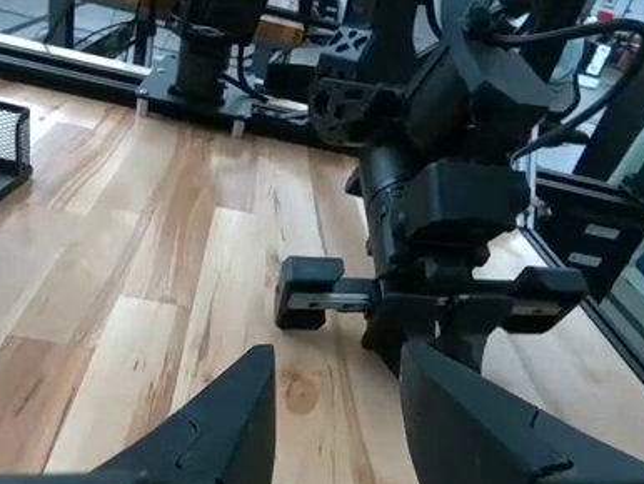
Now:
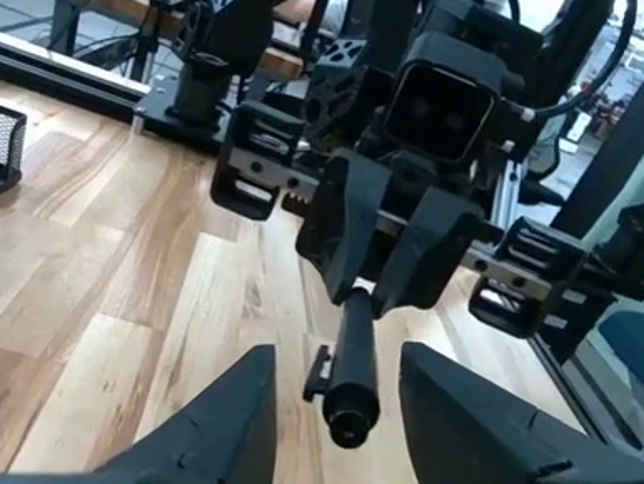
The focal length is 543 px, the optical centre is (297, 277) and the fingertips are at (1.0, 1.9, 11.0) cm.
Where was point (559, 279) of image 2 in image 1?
[588, 214]
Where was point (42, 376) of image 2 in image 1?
[73, 362]
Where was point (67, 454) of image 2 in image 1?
[104, 435]
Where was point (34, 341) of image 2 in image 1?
[61, 329]
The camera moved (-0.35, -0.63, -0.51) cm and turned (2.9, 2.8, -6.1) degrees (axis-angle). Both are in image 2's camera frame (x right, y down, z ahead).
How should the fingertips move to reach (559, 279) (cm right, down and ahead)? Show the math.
Match in image 1: (588, 214)
Lens distortion: small
Without the rotation = (588, 214) rotated by (-2.9, -2.8, 6.1) degrees = (557, 272)
Shift in y = 272 - 279 = -7 px, too small to triangulate
Estimated depth ≈ 25.8 cm
Right of the camera ≈ 12.6 cm
Down from the camera ≈ 0.1 cm
Offset = (right, down, depth) - fingertips = (12.6, 0.1, 25.8) - (1.0, 1.9, 11.0) = (11.6, -1.8, 14.8) cm
Between the fingers? no
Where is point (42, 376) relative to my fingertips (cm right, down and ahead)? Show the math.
Match in image 1: (73, 362)
Lens distortion: small
Without the rotation = (73, 362) rotated by (-2.9, -2.8, 6.1) degrees = (30, 366)
Shift in x = 30 - 42 = -12 px
Pixels from centre = 30 - 297 = -267 px
Depth = (focal length * move right - pixels from centre * move ahead) / shift = (543 * (-0.35) - (-267) * (-0.51)) / (-12) = (-190.05 - 136.17) / (-12) = -326.22 / (-12) = 27.2 cm
Right of the camera = (x - centre x) * depth / focal length = (42 - 297) * 27.2 / 543 = -12.8 cm
Down from the camera = (y - centre y) * depth / focal length = (376 - 277) * 27.2 / 543 = 5.0 cm
Offset = (right, down, depth) - fingertips = (-12.8, 5.0, 27.2) - (1.0, 1.9, 11.0) = (-13.8, 3.1, 16.2) cm
Between the fingers? no
